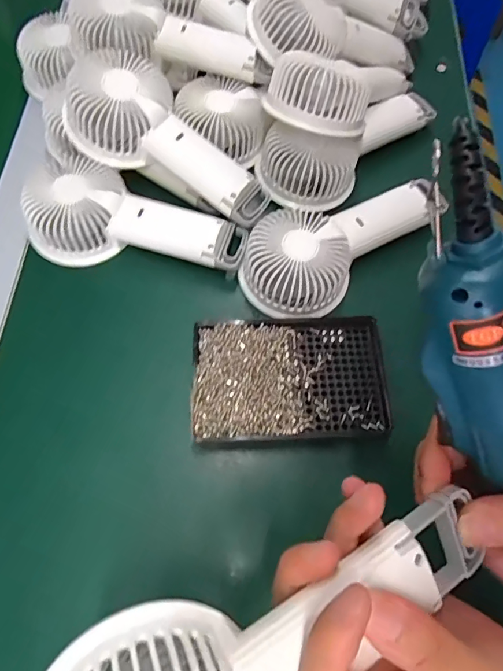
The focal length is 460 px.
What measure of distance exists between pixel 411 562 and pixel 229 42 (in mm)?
412

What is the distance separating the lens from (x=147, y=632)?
16.8 cm

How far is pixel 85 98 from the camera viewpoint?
34.6cm

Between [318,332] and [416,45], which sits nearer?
[318,332]

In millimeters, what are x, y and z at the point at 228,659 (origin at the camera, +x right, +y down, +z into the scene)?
(-8, 117, 166)

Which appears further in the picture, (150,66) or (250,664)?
(150,66)

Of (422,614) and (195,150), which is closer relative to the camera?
(422,614)

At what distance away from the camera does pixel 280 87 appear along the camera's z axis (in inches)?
14.04

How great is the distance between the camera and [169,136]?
357mm

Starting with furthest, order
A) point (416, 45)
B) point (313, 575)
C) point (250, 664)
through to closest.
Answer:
point (416, 45)
point (313, 575)
point (250, 664)

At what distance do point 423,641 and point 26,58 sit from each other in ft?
1.709

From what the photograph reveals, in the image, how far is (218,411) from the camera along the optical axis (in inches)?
12.41

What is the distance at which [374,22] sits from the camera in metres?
0.445

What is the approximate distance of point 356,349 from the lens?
348mm

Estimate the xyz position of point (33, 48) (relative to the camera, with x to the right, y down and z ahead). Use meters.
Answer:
(-0.198, -0.261, 0.419)

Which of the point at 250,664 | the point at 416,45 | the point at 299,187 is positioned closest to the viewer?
the point at 250,664

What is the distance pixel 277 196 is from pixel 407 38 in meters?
0.235

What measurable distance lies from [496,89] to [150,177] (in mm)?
1509

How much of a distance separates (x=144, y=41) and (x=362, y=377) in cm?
32.8

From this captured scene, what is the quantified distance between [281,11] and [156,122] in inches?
5.72

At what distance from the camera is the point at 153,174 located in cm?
39.2

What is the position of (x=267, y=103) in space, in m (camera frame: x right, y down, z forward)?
(0.013, -0.188, 0.374)

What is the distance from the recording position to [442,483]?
21.3 cm
